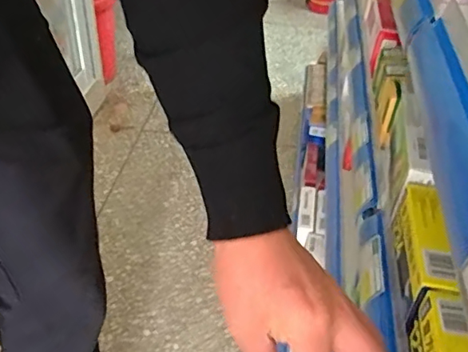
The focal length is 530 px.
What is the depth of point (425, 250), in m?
0.43
